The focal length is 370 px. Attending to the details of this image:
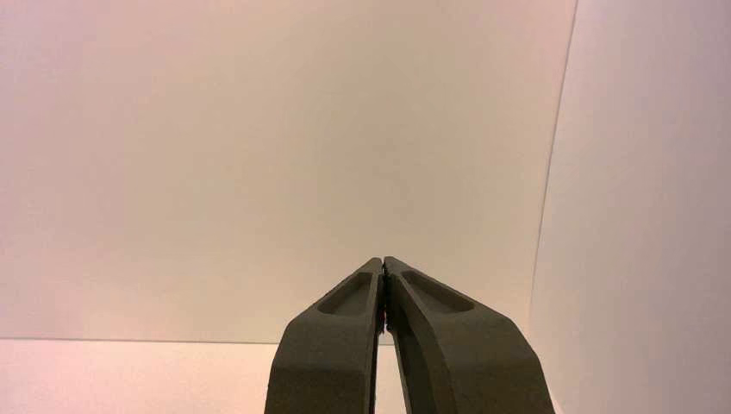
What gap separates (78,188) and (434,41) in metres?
0.628

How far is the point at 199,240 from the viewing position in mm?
636

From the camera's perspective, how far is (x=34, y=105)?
1.882ft

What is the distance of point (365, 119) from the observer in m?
0.560

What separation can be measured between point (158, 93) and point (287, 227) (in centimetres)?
28.7

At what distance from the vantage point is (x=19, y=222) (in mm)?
642

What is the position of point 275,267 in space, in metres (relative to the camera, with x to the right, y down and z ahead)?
(-0.149, 0.104, 0.647)

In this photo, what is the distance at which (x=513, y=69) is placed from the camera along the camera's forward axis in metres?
0.535

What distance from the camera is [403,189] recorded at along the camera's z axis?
1.946 ft

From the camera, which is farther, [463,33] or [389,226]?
[389,226]

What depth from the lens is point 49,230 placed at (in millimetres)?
645

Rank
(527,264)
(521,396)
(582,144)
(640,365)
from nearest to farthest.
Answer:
(521,396) < (640,365) < (582,144) < (527,264)

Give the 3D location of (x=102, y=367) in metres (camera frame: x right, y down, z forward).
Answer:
(-0.452, 0.279, 0.637)

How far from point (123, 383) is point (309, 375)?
0.705 metres

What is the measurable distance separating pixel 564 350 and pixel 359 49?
55.4 cm

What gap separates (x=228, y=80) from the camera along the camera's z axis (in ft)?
1.803

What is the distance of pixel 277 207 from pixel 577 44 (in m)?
0.517

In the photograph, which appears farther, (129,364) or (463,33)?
(129,364)

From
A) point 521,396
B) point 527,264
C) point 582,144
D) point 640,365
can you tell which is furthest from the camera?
point 527,264

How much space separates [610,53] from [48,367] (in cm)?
101.0

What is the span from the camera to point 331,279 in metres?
0.649

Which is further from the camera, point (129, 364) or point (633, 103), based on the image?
point (129, 364)

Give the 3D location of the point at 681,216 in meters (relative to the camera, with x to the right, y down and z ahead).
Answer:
(0.342, 0.008, 0.386)
